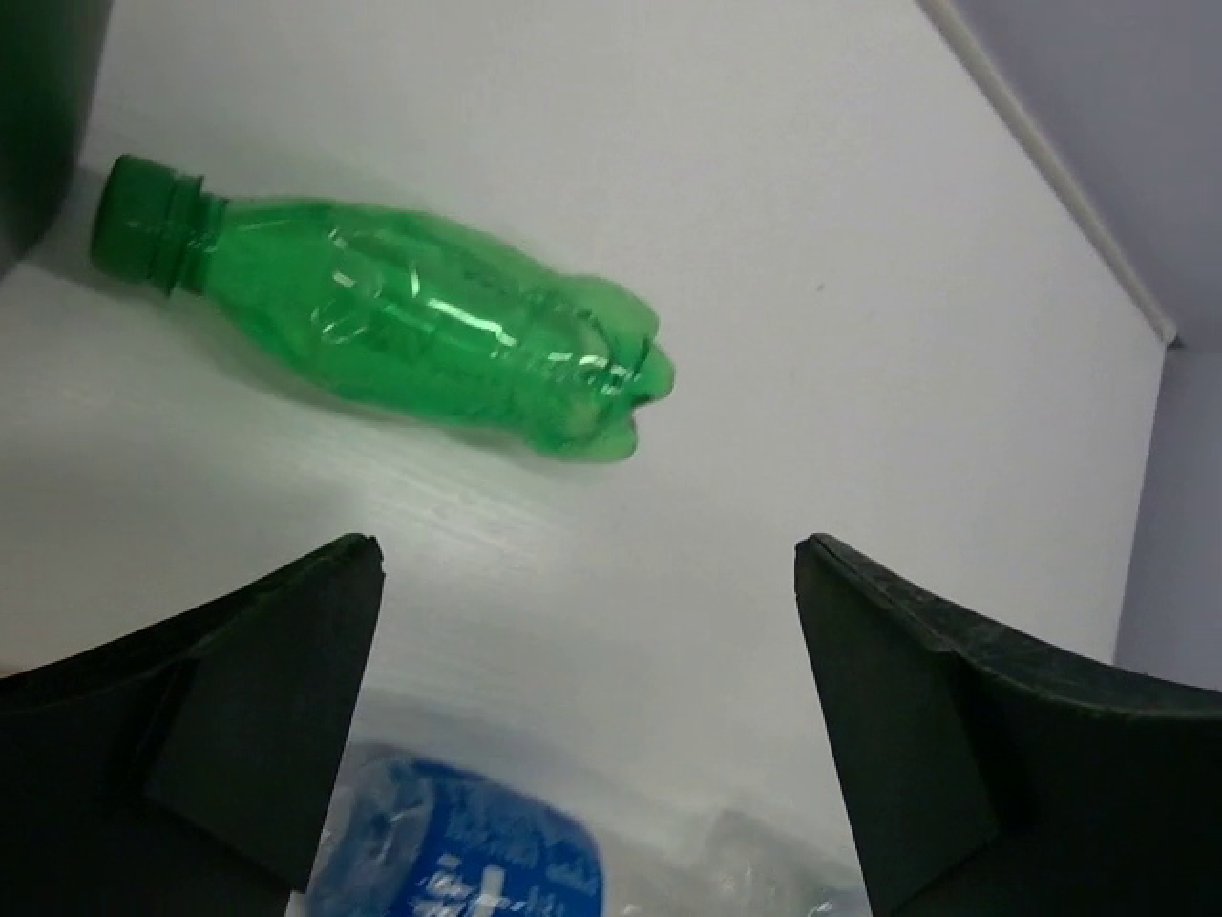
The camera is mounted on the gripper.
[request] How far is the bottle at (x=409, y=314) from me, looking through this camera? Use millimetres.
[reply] 203mm
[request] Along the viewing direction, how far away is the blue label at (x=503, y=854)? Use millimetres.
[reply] 208mm
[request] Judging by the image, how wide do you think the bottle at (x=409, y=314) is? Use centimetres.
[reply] 5.3cm
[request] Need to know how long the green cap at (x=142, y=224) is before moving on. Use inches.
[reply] 1.1in
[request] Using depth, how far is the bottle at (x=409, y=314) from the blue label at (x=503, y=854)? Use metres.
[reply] 0.153m
